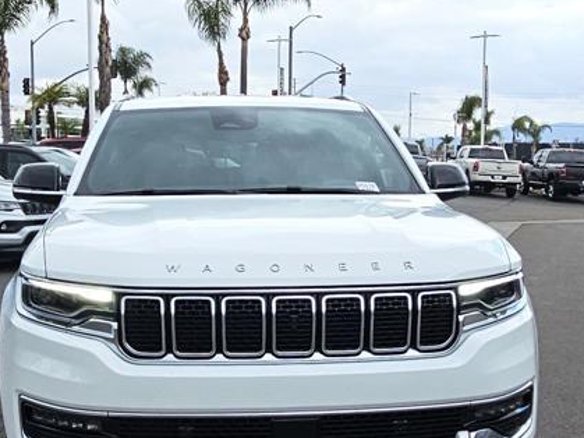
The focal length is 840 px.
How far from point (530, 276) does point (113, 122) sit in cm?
791

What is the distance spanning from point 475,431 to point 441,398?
0.21 metres

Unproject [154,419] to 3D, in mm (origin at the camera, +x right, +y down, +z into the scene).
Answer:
(-440, 638, 2647)

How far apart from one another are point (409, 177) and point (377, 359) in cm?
181

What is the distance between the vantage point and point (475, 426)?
2863 millimetres

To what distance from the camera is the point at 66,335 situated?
2774 mm

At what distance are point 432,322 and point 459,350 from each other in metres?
0.13

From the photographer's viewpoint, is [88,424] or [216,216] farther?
[216,216]

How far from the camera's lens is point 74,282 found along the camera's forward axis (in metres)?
2.80

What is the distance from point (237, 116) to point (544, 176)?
29.2 m

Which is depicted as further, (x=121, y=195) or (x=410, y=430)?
(x=121, y=195)

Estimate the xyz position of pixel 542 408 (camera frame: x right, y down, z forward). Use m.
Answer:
(1.58, 1.19, 5.30)

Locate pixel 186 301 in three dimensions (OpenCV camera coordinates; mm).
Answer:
(-343, 269, 2703)

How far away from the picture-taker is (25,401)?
9.21 ft

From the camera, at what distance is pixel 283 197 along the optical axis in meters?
3.87

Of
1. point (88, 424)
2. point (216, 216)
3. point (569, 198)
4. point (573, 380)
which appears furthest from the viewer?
point (569, 198)

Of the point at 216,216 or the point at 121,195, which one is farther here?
the point at 121,195

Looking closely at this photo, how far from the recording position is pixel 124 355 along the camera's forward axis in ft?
8.91

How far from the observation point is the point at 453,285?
2.90 m

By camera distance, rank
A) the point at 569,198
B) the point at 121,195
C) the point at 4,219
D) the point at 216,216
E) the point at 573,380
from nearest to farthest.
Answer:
the point at 216,216 → the point at 121,195 → the point at 573,380 → the point at 4,219 → the point at 569,198

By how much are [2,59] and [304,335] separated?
3223 centimetres

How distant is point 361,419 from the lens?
2721mm

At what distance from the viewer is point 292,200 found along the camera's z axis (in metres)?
3.79
